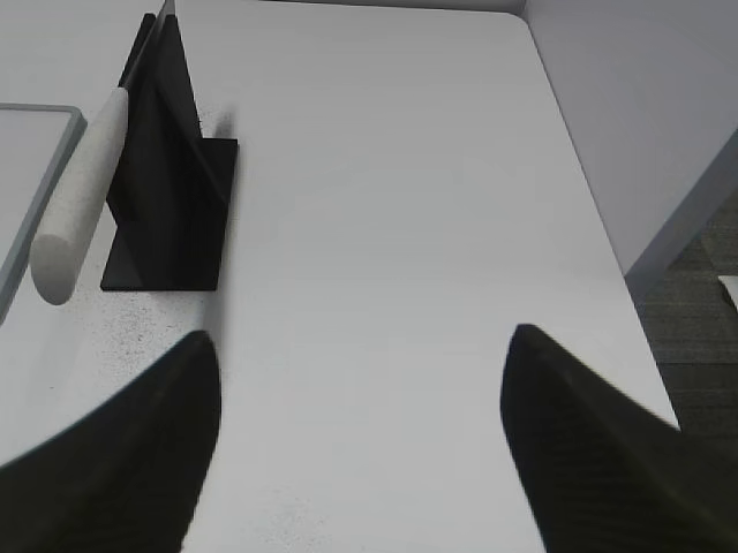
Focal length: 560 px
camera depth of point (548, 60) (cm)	57.2
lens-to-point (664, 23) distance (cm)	37.6
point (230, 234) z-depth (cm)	42.3
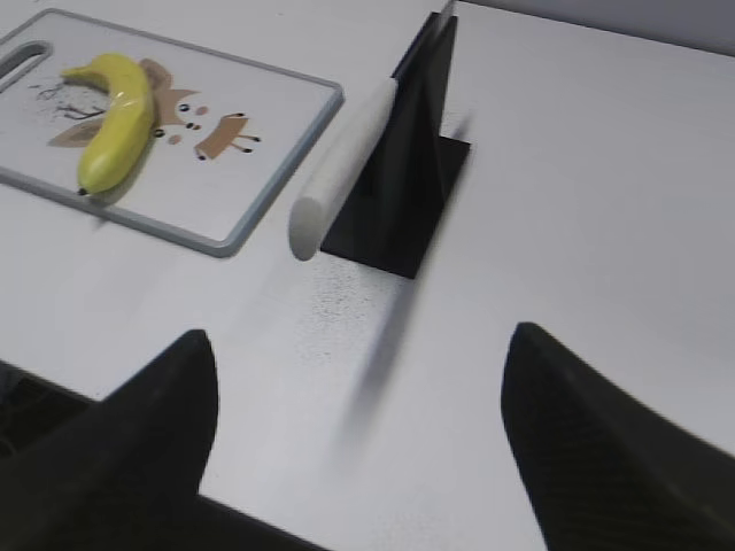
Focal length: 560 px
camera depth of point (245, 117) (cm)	50.9
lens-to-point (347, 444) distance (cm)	33.5
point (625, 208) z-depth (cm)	44.7
